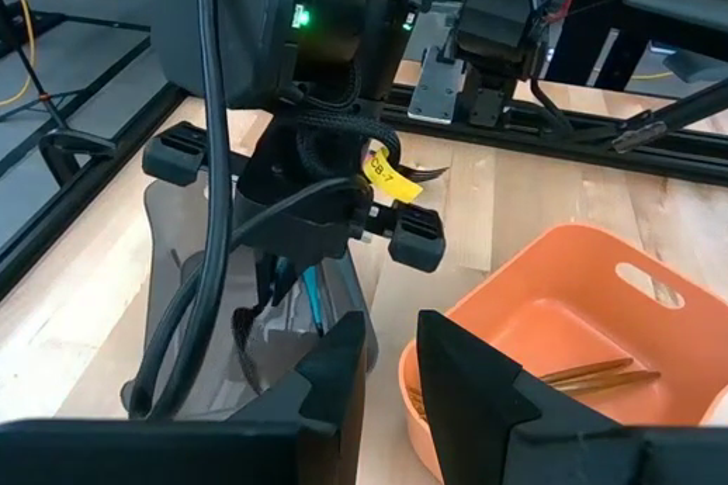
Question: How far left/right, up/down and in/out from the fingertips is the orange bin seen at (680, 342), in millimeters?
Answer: Right: 219 millimetres, then down: 111 millimetres, then forward: 174 millimetres.

